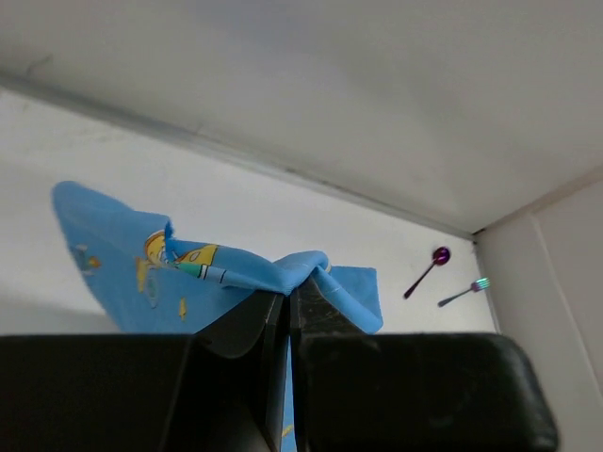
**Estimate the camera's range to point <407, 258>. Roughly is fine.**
From the lens, point <407, 258> is about 82 centimetres away.

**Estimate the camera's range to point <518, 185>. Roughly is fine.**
From the lens, point <518, 185> is about 85 centimetres away.

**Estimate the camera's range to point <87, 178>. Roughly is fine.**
From the lens, point <87, 178> is about 50 centimetres away.

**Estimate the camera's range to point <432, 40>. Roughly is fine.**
From the lens, point <432, 40> is about 51 centimetres away.

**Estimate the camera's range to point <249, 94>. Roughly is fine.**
From the lens, point <249, 94> is about 57 centimetres away.

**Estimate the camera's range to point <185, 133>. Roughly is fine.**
From the lens, point <185, 133> is about 63 centimetres away.

